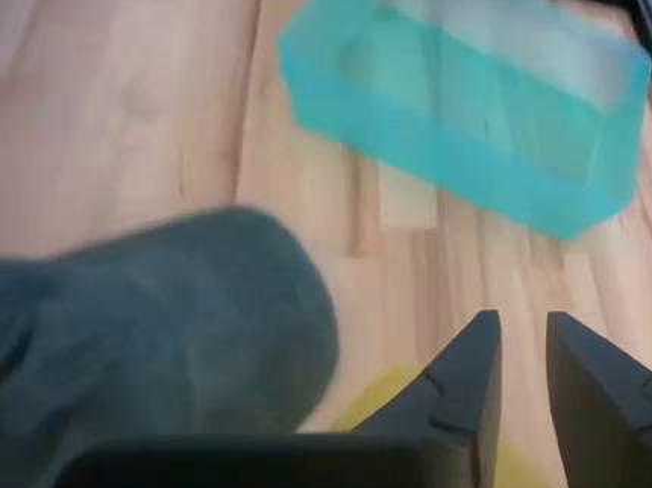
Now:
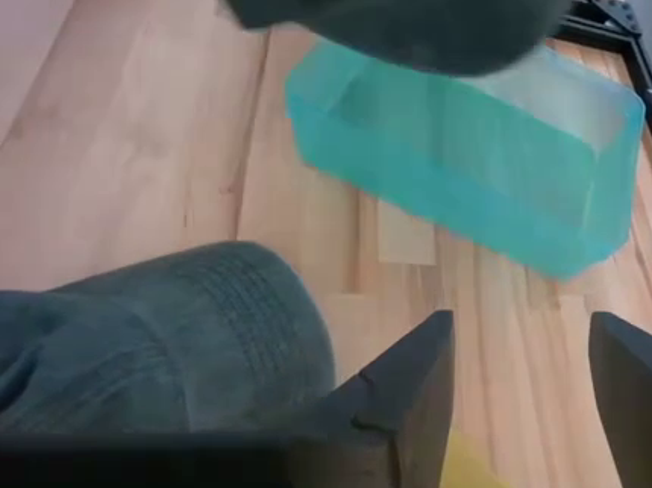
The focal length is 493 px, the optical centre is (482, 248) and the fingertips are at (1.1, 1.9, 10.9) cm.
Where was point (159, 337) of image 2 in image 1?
[163, 307]
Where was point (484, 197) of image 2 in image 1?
[487, 157]
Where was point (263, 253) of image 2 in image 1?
[265, 221]
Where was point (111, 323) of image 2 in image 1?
[111, 293]
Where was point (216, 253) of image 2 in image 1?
[219, 224]
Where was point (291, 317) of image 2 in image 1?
[294, 282]
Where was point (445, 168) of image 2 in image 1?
[447, 129]
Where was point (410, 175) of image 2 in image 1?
[411, 136]
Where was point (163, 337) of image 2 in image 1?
[166, 307]
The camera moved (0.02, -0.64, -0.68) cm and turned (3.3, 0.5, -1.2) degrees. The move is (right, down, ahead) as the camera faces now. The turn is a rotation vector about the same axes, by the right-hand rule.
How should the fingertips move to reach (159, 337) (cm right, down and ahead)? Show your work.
Match in image 1: (163, 307)
Lens distortion: small
Without the rotation = (163, 307) rotated by (-3.3, -0.5, 1.2) degrees = (153, 330)
Parallax in y = 330 - 337 = -7 px, too small to triangulate
Estimated depth ≈ 23.4 cm
Right of the camera ≈ -15.5 cm
Down from the camera ≈ 4.3 cm
From the fingertips = (right, down, depth) - fingertips = (-15.5, 4.3, 23.4) - (1.1, 1.9, 10.9) = (-16.6, 2.4, 12.5) cm
Would closing now pinch that exact spot? no
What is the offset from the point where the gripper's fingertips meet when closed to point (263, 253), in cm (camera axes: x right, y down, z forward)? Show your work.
Match in image 1: (265, 221)
Lens distortion: small, but the shift is too small to rely on once the turn is undone
Estimated depth ≈ 28.2 cm
Right of the camera = (x - centre x) * depth / focal length = (263 - 482) * 28.2 / 493 = -12.5 cm
Down from the camera = (y - centre y) * depth / focal length = (253 - 248) * 28.2 / 493 = 0.3 cm
From the fingertips = (right, down, depth) - fingertips = (-12.5, 0.3, 28.2) - (1.1, 1.9, 10.9) = (-13.6, -1.6, 17.3) cm
Would closing now pinch that exact spot? no
